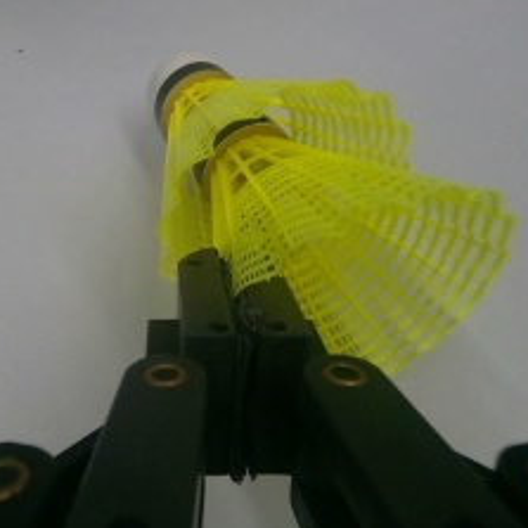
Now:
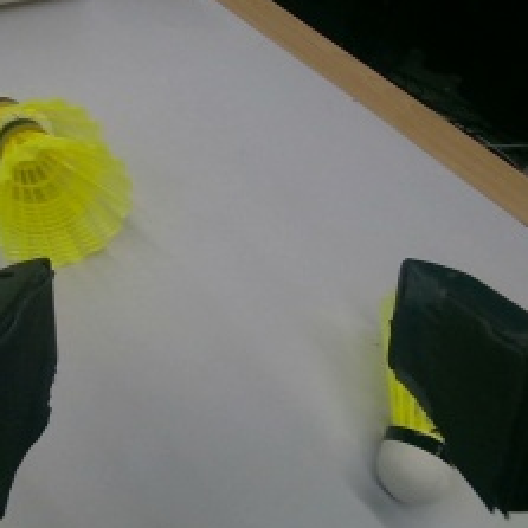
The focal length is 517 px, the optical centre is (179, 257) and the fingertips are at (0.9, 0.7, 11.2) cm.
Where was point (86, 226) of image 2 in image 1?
[364, 319]
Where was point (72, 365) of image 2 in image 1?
out of view
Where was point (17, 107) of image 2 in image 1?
[239, 90]
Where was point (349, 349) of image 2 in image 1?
out of view
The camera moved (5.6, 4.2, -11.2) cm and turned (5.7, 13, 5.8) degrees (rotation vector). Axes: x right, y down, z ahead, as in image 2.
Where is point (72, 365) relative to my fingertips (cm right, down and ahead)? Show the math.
Same point in image 1: out of view, so can't triangulate
Depth by eye ≈ 21.1 cm
Right of the camera = (x - centre x) × depth / focal length = (72 - 179) × 21.1 / 517 = -4.4 cm
Down from the camera = (y - centre y) × depth / focal length = (365 - 257) × 21.1 / 517 = 4.4 cm
Offset = (right, down, depth) - fingertips = (-4.4, 4.4, 21.1) - (0.9, 0.7, 11.2) = (-5.3, 3.7, 9.9) cm
Would closing now pinch that exact spot? no
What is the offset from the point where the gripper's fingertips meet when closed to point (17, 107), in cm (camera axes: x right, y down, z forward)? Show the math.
Same point in image 1: (239, 90)
Lens distortion: small
Without the rotation = (239, 90) rotated by (-5.7, -13, -5.8) degrees = (107, 146)
Disparity in x = 107 - 17 = 90 px
Pixels from centre = 107 - 179 = -72 px
Depth = (focal length × move right - pixels from centre × move ahead) / disparity = (517 × 5.6 - (-72) × (-11.2)) / 90 = (2895.2 - 806.4) / 90 = 2088.8 / 90 = 23.2 cm
Right of the camera = (x - centre x) × depth / focal length = (17 - 179) × 23.2 / 517 = -7.3 cm
Down from the camera = (y - centre y) × depth / focal length = (107 - 257) × 23.2 / 517 = -6.7 cm
Offset = (right, down, depth) - fingertips = (-7.3, -6.7, 23.2) - (0.9, 0.7, 11.2) = (-8.2, -7.4, 12.0) cm
Would closing now pinch that exact spot? no
